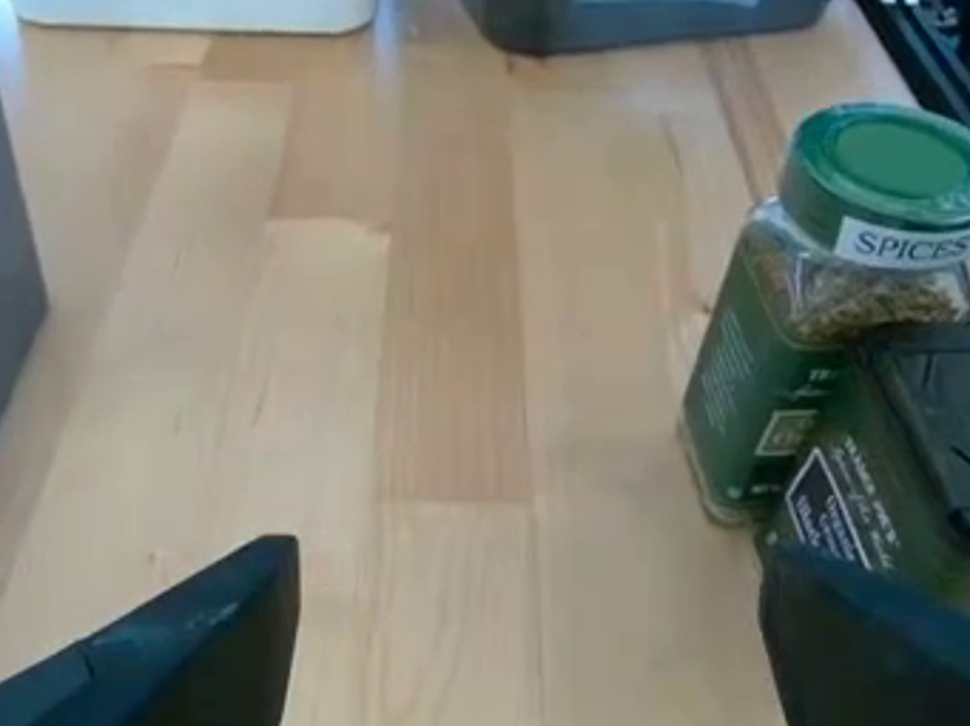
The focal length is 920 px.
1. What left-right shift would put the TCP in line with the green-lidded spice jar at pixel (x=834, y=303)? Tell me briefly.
Should be 3.1 inches to the right.
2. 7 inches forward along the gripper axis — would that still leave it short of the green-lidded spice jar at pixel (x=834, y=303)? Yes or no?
No.
